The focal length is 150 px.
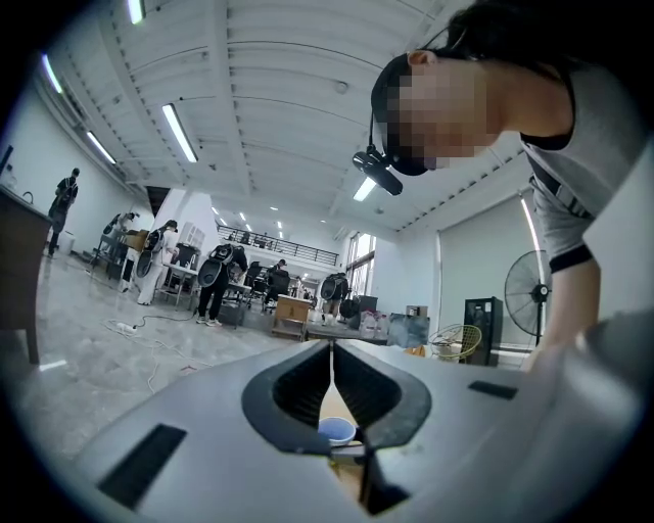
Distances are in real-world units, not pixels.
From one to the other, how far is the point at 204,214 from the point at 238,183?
261.9 centimetres

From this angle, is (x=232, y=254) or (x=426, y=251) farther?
(x=426, y=251)

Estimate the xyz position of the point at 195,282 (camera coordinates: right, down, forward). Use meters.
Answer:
(-2.821, 0.412, 2.622)

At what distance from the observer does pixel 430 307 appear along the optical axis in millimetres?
2504

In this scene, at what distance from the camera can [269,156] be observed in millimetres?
2213

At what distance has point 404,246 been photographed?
360.5cm

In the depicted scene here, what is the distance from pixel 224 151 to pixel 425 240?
14.285 feet

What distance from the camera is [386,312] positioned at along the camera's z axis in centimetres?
373.6

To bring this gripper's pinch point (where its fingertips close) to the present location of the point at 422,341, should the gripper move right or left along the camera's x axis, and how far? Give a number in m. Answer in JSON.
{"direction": "right", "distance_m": 1.608}

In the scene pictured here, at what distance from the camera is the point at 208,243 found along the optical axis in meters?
5.010

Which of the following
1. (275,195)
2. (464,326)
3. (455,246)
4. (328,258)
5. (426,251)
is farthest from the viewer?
(328,258)

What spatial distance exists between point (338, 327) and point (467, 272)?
9.735ft

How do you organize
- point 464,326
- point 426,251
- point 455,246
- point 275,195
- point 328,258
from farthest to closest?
point 328,258 > point 275,195 > point 426,251 > point 455,246 > point 464,326

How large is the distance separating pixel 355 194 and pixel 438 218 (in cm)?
176.3

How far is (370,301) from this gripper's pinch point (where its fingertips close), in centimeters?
382.6

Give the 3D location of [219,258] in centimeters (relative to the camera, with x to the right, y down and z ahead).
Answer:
(-177.7, -6.6, 216.5)

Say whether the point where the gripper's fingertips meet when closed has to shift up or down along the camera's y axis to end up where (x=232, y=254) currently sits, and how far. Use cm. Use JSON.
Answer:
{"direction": "up", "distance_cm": 18.8}

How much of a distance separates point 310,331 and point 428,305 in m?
2.295

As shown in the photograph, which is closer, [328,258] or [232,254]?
[232,254]

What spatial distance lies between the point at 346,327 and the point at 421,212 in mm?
3223

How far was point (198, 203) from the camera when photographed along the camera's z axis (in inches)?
148.85

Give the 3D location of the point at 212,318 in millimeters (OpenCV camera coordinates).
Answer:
(-1933, 914, 2086)

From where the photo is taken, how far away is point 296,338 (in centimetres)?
266.8

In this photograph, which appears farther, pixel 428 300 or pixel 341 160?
pixel 428 300

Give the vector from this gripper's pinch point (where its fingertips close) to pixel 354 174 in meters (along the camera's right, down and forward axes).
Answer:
(0.389, -1.474, 2.113)

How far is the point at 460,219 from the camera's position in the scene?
2346mm

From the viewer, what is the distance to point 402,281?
346.1 centimetres
